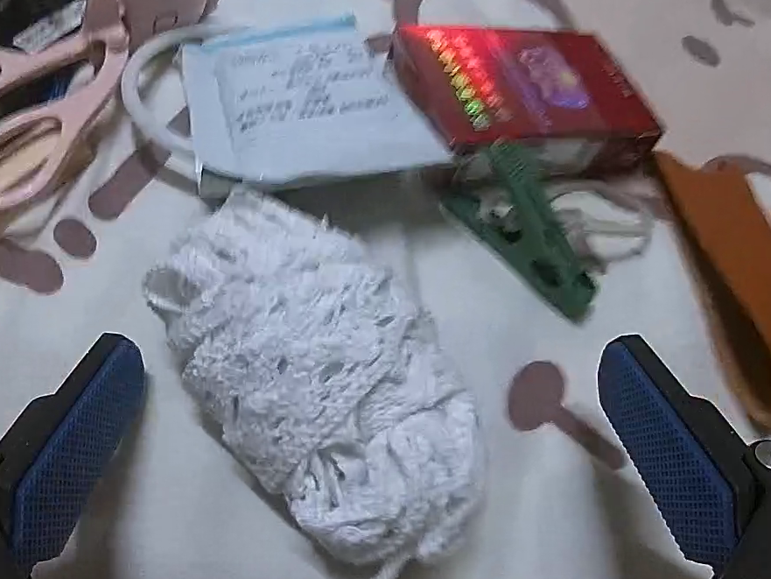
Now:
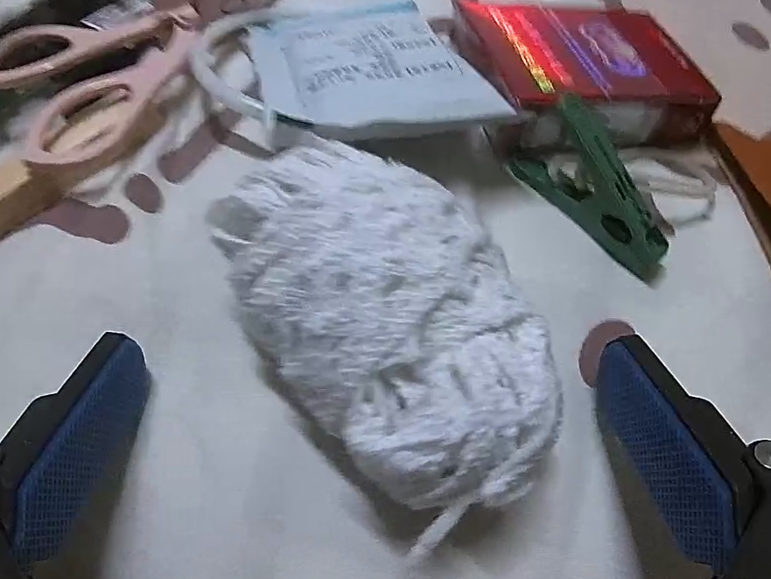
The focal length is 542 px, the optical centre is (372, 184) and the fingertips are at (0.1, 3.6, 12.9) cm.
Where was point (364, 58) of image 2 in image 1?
[297, 92]
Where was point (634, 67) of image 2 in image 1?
[575, 98]
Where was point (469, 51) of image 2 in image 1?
[406, 77]
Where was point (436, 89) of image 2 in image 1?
[369, 131]
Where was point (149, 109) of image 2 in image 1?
[78, 144]
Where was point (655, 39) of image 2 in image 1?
[600, 66]
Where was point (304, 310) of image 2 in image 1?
[243, 388]
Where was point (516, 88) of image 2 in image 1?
[451, 126]
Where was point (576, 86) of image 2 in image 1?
[512, 123]
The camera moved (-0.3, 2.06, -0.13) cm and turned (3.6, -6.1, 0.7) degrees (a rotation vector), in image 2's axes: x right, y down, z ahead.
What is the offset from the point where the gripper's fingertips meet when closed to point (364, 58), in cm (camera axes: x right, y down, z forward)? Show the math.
Same point in image 1: (297, 92)
Lens distortion: small
With the camera's turn undone = (297, 92) rotated by (-3.6, 6.1, -0.7) degrees = (355, 128)
Shift in y = 128 - 58 = 70 px
Pixels from centre = 128 - 184 = -56 px
Depth = (focal length × move down - pixels from centre × move ahead) / shift = (542 × 2.06 - (-56) × (-0.13)) / 70 = (1116.52 - 7.28) / 70 = 1109.24 / 70 = 15.8 cm
Right of the camera = (x - centre x) × depth / focal length = (364 - 372) × 15.8 / 542 = -0.2 cm
Down from the camera = (y - centre y) × depth / focal length = (58 - 184) × 15.8 / 542 = -3.7 cm
Offset = (right, down, depth) - fingertips = (-0.2, -3.7, 15.8) - (0.1, 3.6, 12.9) = (-0.3, -7.3, 2.9) cm
Would the fingertips close on that exact spot? no
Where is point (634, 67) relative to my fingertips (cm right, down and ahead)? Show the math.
Same point in image 1: (575, 98)
Lens distortion: too large to triangulate
Depth ≈ 16.2 cm
Right of the camera ≈ 8.7 cm
Down from the camera ≈ -3.9 cm
Offset = (right, down, depth) - fingertips = (8.7, -3.9, 16.2) - (0.1, 3.6, 12.9) = (8.6, -7.5, 3.3) cm
Would the fingertips close on that exact spot? no
